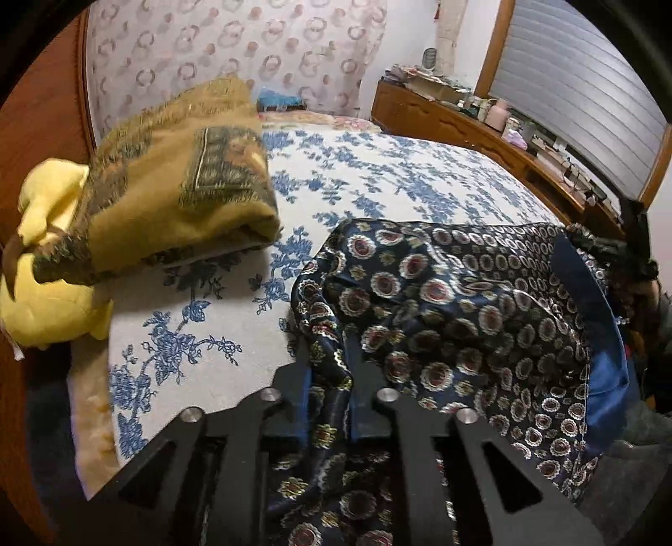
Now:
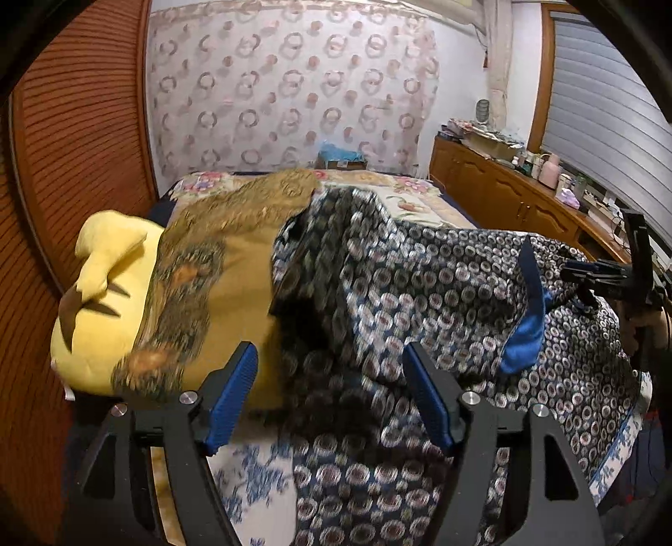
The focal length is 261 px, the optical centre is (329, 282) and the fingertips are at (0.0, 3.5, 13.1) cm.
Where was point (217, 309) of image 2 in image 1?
[136, 174]
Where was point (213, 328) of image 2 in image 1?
[131, 188]
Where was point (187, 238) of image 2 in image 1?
[117, 145]
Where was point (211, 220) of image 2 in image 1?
[141, 125]
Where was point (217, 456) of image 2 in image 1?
[127, 331]
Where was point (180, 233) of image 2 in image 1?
[111, 143]
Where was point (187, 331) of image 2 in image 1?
[107, 201]
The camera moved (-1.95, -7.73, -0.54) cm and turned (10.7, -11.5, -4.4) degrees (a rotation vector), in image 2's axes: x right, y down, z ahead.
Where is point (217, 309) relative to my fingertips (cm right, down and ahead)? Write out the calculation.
Same point in image 1: (136, 174)
Lens distortion: too large to triangulate
Depth by eye ≈ 17.7 cm
Right of the camera ≈ -8.1 cm
Down from the camera ≈ 1.9 cm
From the fingertips = (right, down, depth) − fingertips = (-8.1, 1.9, 17.7) − (0.0, 3.5, 13.1) = (-8.1, -1.6, 4.6) cm
Would closing now pinch that exact spot? no
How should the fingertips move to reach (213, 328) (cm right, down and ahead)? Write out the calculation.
Same point in image 1: (131, 188)
Lens distortion: too large to triangulate
Depth by eye ≈ 16.7 cm
Right of the camera ≈ -8.1 cm
Down from the camera ≈ 3.2 cm
From the fingertips = (right, down, depth) − fingertips = (-8.1, 3.2, 16.7) − (0.0, 3.5, 13.1) = (-8.1, -0.3, 3.6) cm
Would closing now pinch that exact spot? no
